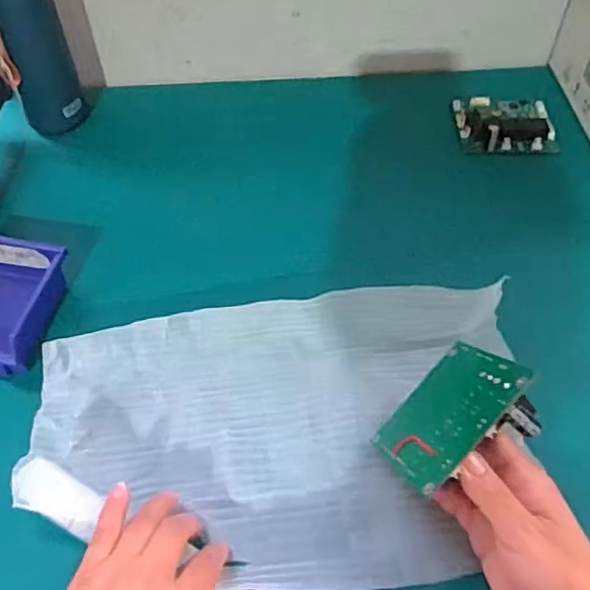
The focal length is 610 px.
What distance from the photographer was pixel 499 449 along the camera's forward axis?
1.264 ft

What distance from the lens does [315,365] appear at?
0.480 m

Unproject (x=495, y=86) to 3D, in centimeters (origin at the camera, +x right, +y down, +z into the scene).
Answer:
(22.6, -24.1, 71.3)

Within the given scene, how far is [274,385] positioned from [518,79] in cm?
48.8

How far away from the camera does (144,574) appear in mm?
335

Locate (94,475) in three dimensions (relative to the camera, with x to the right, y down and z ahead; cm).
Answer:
(-14.4, 12.8, 42.7)

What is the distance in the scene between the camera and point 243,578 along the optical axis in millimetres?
391

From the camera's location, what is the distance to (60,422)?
444 mm

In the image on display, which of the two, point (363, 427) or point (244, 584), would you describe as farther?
point (363, 427)

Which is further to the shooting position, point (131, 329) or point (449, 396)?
point (131, 329)

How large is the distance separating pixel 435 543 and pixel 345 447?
0.079 m

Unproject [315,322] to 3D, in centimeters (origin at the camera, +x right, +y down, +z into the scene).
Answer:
(1.3, 2.0, 48.3)

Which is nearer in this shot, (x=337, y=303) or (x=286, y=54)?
(x=337, y=303)

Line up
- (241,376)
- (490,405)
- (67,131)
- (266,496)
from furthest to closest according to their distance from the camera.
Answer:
(67,131) > (241,376) > (266,496) > (490,405)

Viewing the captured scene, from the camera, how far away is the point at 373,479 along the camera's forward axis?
431 millimetres

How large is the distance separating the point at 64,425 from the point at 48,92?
0.376 metres

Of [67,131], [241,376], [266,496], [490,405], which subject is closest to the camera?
[490,405]

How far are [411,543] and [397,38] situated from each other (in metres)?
0.536

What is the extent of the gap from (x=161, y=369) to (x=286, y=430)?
107 mm

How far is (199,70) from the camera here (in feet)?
2.363

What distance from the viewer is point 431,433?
39.5cm

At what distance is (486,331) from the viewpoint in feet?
1.612

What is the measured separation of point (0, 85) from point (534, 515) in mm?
606
